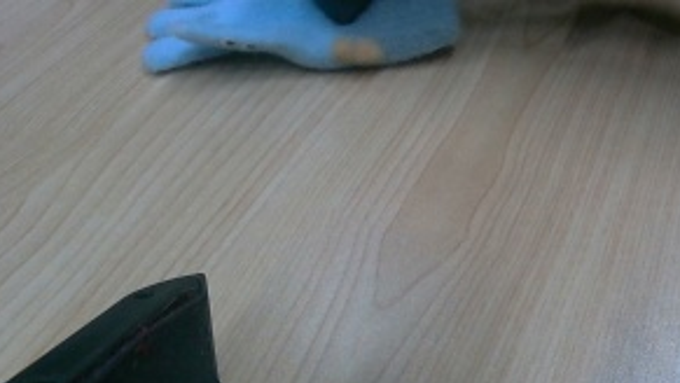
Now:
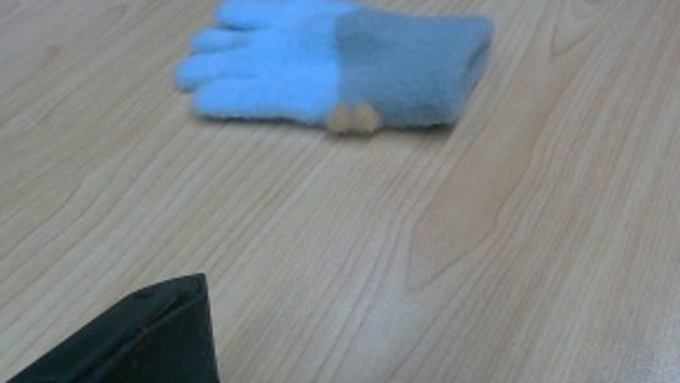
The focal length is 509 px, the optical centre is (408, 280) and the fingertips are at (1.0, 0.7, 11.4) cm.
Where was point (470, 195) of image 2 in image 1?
[441, 200]
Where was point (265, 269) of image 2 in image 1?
[225, 287]
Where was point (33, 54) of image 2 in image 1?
out of view
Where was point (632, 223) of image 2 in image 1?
[610, 227]
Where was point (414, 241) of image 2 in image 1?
[383, 253]
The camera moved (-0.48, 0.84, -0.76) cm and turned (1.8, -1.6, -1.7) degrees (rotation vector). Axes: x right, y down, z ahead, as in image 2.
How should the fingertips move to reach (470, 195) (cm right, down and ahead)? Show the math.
Match in image 1: (441, 200)
Lens distortion: small
With the camera's turn undone = (441, 200) rotated by (-1.8, 1.6, 1.7) degrees = (457, 217)
Shift in y = 217 - 195 = 22 px
Pixels from centre = 217 - 280 = -63 px
Depth = (focal length * move down - pixels from centre * move ahead) / shift = (509 * 0.84 - (-63) * (-0.76)) / 22 = (427.56 - 47.88) / 22 = 379.68 / 22 = 17.3 cm
Right of the camera = (x - centre x) * depth / focal length = (470 - 408) * 17.3 / 509 = 2.1 cm
Down from the camera = (y - centre y) * depth / focal length = (195 - 280) * 17.3 / 509 = -2.9 cm
Offset = (right, down, depth) - fingertips = (2.1, -2.9, 17.3) - (1.0, 0.7, 11.4) = (1.1, -3.6, 5.9) cm
Is that point where the fingertips would close? no
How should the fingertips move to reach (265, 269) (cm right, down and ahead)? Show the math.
Match in image 1: (225, 287)
Lens distortion: small
With the camera's turn undone = (225, 287) rotated by (-1.8, 1.6, 1.7) degrees = (240, 298)
Shift in y = 298 - 269 = 29 px
Pixels from centre = 298 - 280 = 18 px
Depth = (focal length * move down - pixels from centre * move ahead) / shift = (509 * 0.84 - 18 * (-0.76)) / 29 = (427.56 - (-13.68)) / 29 = 441.24 / 29 = 15.2 cm
Right of the camera = (x - centre x) * depth / focal length = (265 - 408) * 15.2 / 509 = -4.3 cm
Down from the camera = (y - centre y) * depth / focal length = (269 - 280) * 15.2 / 509 = -0.3 cm
Offset = (right, down, depth) - fingertips = (-4.3, -0.3, 15.2) - (1.0, 0.7, 11.4) = (-5.3, -1.0, 3.8) cm
Is that point where the fingertips would close? no
